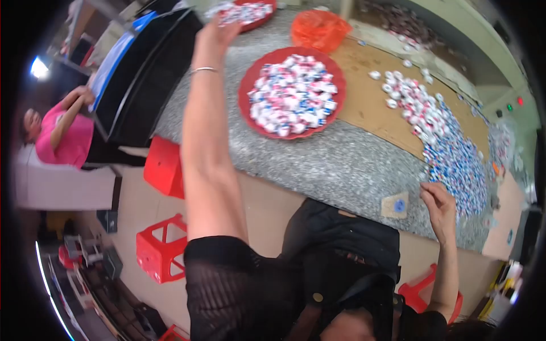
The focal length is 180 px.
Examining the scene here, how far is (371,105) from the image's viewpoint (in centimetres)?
36.2

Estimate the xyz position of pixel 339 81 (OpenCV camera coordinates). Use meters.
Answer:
(0.131, -0.194, 0.340)

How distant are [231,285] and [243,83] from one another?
41.4cm

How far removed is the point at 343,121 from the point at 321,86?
97 mm

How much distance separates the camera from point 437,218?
0.681 feet

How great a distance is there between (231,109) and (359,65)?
1.190ft

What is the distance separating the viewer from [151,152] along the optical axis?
78.3cm

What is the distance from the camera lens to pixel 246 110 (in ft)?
1.247

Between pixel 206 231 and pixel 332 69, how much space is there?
0.410 m

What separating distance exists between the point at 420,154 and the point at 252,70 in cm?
46.4

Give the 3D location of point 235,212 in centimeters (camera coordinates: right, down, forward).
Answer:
(-5.8, 5.6, 21.5)

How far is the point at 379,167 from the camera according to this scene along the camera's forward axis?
1.153 feet

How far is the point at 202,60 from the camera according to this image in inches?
9.18

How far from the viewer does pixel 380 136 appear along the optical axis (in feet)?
1.154

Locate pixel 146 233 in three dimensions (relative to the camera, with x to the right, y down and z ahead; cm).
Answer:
(-84.6, 40.8, 80.5)

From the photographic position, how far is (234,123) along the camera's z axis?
1.397ft

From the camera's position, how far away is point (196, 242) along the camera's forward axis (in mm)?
170
